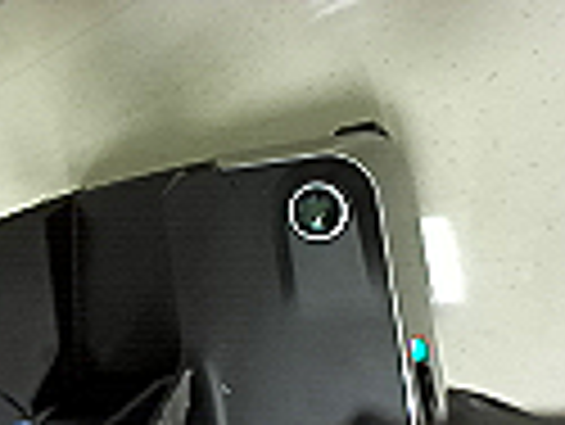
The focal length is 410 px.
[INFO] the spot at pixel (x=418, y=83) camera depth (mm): 597
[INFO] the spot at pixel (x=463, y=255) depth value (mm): 611
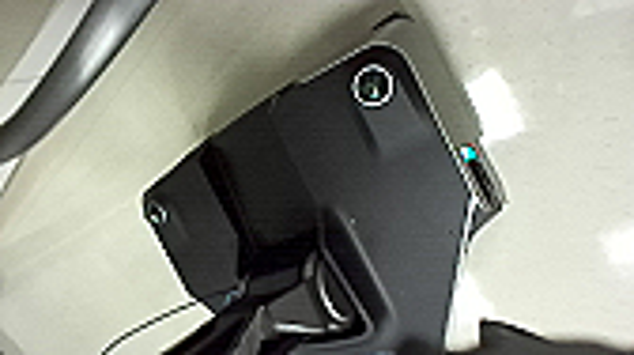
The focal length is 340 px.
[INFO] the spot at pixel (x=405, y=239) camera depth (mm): 505
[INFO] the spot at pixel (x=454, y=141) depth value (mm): 454
